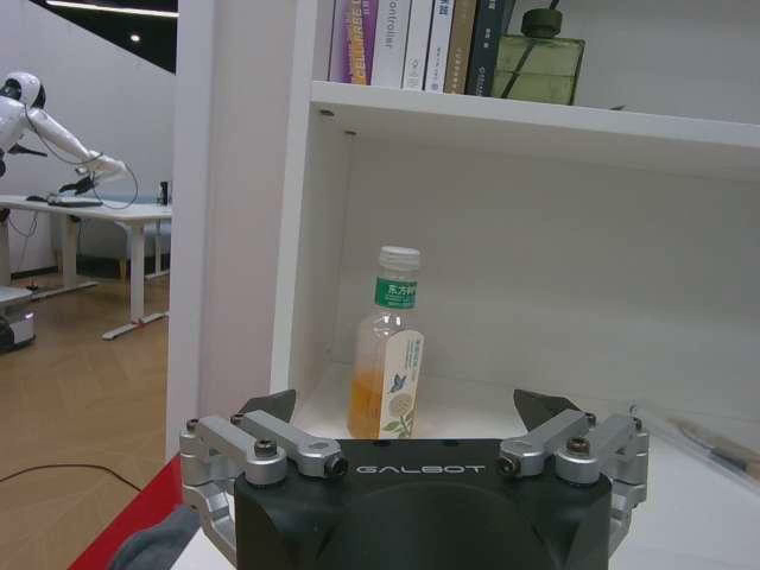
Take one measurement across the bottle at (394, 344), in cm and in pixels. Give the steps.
True span ≈ 6.4 cm
Edge pixels: (358, 340), (421, 347)
Span in pixels = √((421 − 358)² + (347 − 340)²) = 63 px
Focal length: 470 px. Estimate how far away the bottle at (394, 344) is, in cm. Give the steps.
Distance from the camera = focal length × true span ÷ span in pixels = 470 × 6.4 ÷ 63 = 47.7 cm
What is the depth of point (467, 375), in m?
0.691
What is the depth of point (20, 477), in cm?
148.8
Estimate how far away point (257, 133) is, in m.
0.670
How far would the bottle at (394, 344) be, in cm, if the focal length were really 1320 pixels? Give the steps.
Distance from the camera = focal length × true span ÷ span in pixels = 1320 × 6.4 ÷ 63 = 134.1 cm
